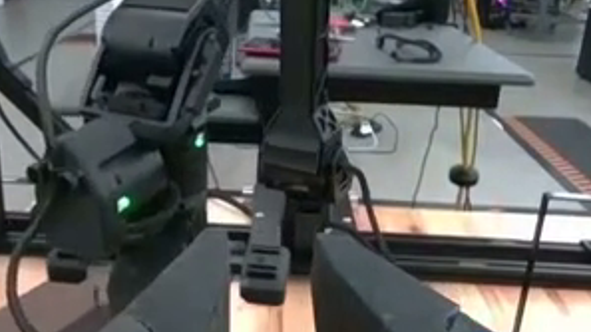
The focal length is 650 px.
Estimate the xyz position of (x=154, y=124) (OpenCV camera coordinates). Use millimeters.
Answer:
(-88, -26, 394)

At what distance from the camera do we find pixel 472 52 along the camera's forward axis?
1.14 metres

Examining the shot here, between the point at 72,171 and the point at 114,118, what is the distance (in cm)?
4.9

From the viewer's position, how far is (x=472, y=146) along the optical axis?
1.41m

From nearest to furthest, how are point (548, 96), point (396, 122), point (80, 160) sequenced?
point (80, 160) → point (396, 122) → point (548, 96)

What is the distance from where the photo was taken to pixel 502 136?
3462 mm

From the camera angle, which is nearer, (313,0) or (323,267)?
(323,267)

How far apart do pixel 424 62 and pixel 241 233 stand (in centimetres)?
47.9

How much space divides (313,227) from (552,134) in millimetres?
3127

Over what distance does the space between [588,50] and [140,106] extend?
4.66m

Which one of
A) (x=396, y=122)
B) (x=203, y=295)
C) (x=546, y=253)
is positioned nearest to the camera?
(x=203, y=295)

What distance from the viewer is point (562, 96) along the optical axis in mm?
4244

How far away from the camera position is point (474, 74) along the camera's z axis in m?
1.01

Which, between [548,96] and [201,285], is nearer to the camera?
[201,285]

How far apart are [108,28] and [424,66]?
704mm

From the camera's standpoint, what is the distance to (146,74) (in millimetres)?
406

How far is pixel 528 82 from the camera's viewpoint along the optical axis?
1008 millimetres

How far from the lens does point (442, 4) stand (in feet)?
4.46

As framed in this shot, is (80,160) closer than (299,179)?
Yes

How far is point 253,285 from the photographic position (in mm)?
643

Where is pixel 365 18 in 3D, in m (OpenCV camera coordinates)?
(0.142, -0.308, 1.364)

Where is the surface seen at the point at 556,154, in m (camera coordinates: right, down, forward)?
(1.249, -0.062, 3.293)

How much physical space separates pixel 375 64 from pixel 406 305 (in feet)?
3.19
